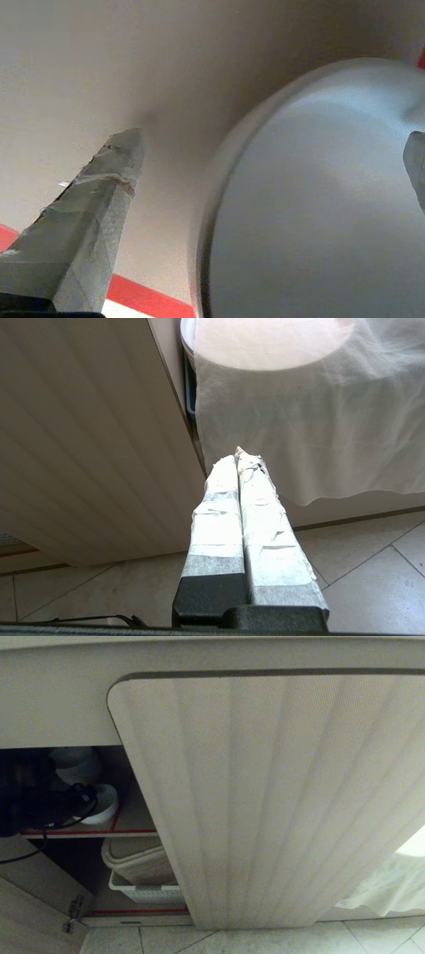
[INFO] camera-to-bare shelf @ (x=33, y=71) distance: 12.2 cm
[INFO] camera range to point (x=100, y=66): 12.7 cm
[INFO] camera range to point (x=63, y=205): 9.0 cm
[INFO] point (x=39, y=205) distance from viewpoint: 12.3 cm
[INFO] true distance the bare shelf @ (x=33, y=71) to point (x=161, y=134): 4.6 cm
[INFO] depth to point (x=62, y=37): 12.4 cm
